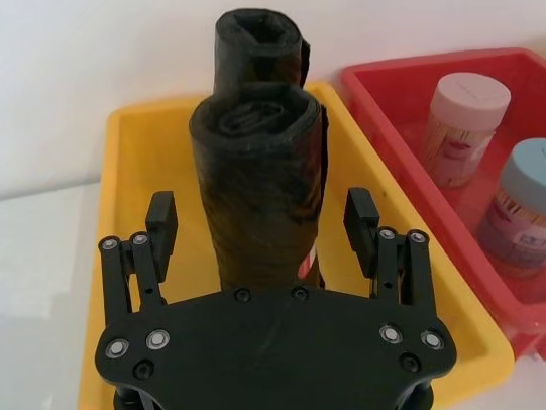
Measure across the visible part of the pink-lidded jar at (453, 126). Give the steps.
True span: about 4.9 cm
Opposite edges: (430, 117), (490, 141)
Span in the image = sqrt((490 - 430)^2 + (141 - 117)^2) = 65 px
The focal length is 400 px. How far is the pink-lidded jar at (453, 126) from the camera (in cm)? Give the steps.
Distance from the camera = focal length * true span / span in the image = 400 * 4.9 / 65 = 30.2 cm
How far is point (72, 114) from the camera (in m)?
0.320
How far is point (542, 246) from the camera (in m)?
0.250
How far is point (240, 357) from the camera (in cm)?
9.4
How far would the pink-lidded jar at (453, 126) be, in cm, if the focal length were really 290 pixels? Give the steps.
Distance from the camera = focal length * true span / span in the image = 290 * 4.9 / 65 = 21.9 cm
